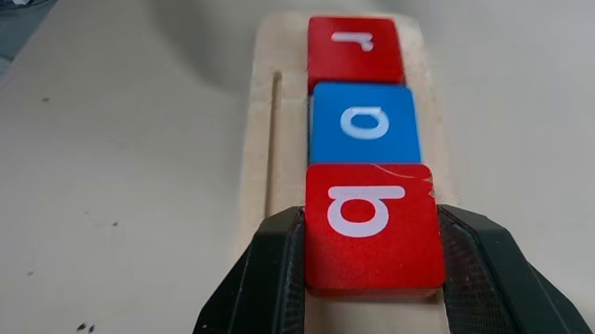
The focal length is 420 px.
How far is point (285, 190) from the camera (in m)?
0.116
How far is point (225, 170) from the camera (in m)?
0.123
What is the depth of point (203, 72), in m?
0.143
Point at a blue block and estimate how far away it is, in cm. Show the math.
Position in the image: (364, 121)
Edge pixels: (312, 123), (415, 123)
Apparent span = 415 - 312 = 103 px
Actual span ≈ 2.8 cm
Depth = focal length * actual span / apparent span = 420 * 2.8 / 103 = 11.4 cm
